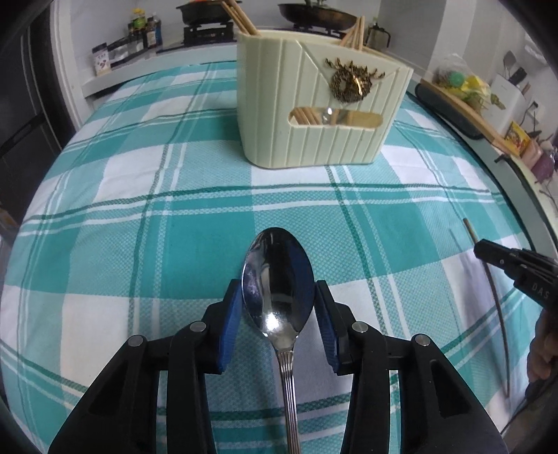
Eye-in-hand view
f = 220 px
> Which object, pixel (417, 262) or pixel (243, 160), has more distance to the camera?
pixel (243, 160)
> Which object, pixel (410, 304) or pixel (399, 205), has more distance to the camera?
pixel (399, 205)
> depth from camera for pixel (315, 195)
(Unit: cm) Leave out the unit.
19.0
